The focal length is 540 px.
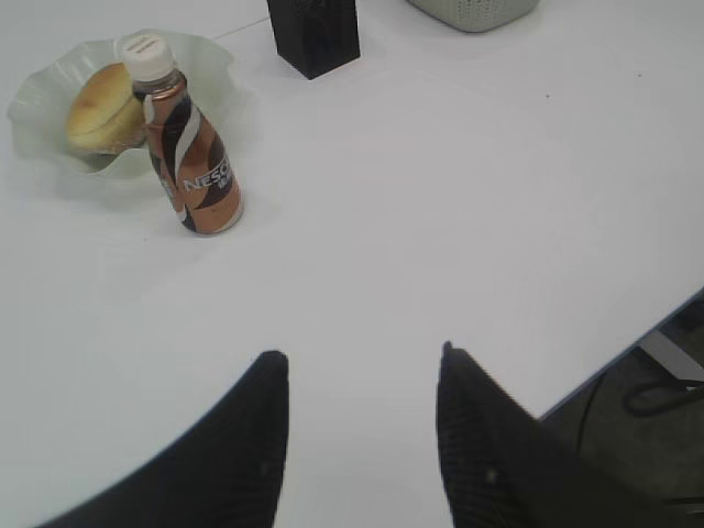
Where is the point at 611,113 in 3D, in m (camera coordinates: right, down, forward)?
(0.253, -0.130, 0.536)

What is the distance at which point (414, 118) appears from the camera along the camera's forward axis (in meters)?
0.55

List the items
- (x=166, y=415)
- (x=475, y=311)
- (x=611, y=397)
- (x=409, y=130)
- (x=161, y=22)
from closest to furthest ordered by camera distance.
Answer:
(x=166, y=415), (x=475, y=311), (x=409, y=130), (x=161, y=22), (x=611, y=397)

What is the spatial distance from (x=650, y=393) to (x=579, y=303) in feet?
3.17

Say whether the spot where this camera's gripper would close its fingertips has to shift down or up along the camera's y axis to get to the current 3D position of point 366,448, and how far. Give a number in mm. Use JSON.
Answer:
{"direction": "down", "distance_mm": 98}

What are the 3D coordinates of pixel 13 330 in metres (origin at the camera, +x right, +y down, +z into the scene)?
(-0.265, 0.066, 0.427)

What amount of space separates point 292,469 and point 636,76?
514 mm

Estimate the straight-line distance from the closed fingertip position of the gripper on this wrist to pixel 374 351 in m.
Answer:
0.28

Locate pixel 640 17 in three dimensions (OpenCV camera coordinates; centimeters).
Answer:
(33.7, -26.8, 63.9)

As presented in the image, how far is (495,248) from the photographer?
0.44 m

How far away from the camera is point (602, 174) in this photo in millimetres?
485

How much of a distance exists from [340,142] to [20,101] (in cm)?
31.1

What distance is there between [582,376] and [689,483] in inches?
37.32

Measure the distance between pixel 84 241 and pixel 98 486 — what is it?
0.719 ft

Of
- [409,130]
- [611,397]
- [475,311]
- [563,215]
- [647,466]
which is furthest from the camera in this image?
[611,397]

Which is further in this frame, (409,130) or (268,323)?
(409,130)

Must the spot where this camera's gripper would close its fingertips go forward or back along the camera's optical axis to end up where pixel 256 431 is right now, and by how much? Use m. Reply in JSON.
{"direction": "back", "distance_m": 0.031}

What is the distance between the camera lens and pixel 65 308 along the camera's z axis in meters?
0.44

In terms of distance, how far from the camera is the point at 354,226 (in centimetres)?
46.9

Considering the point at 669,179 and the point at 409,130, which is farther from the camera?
the point at 409,130

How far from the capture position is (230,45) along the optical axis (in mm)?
669

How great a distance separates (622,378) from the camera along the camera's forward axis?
1225mm

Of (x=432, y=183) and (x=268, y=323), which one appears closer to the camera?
(x=268, y=323)

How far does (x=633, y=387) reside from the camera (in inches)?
47.60

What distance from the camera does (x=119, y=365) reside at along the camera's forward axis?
1.314 ft

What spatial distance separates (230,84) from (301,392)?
0.31 meters

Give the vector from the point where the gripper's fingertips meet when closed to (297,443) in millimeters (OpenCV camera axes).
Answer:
(-38, 97, 234)
